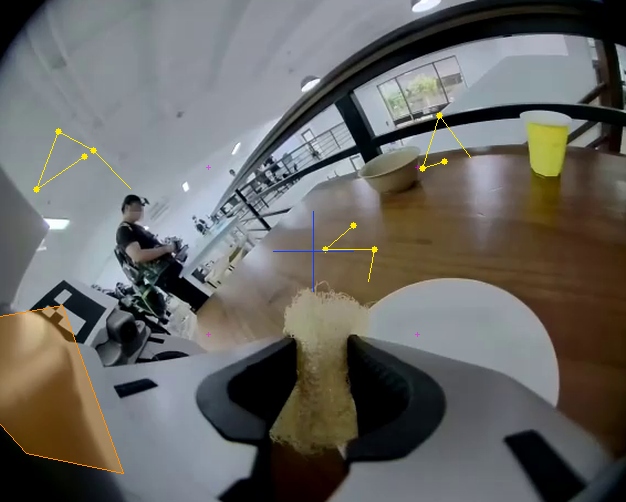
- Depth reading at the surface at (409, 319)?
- About 115 mm
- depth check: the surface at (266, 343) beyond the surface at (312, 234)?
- No
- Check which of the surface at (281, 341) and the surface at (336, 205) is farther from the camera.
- The surface at (336, 205)
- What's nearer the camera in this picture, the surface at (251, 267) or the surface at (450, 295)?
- The surface at (450, 295)
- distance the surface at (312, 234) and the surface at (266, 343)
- About 259 mm
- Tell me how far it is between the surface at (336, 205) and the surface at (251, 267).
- About 248 mm
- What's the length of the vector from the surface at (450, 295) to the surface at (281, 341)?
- About 127 mm
